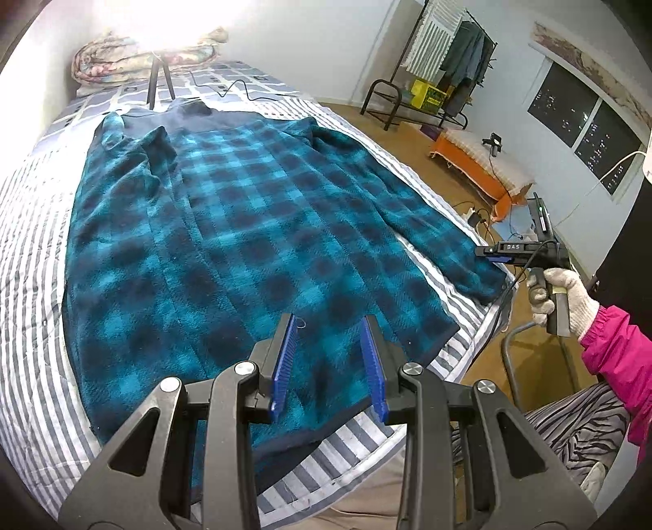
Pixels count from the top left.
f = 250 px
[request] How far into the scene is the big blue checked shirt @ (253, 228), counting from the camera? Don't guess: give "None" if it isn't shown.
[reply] 276 millimeters.
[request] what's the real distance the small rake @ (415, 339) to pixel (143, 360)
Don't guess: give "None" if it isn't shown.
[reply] None
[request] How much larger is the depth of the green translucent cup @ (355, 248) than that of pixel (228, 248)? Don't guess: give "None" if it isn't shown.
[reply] None
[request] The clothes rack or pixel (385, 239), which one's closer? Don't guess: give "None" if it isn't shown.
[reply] Pixel (385, 239).
